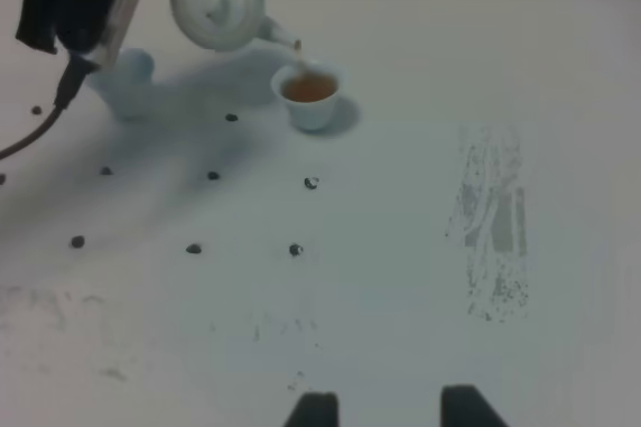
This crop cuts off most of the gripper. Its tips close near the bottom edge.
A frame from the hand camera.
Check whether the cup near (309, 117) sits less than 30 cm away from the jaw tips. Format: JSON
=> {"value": false}
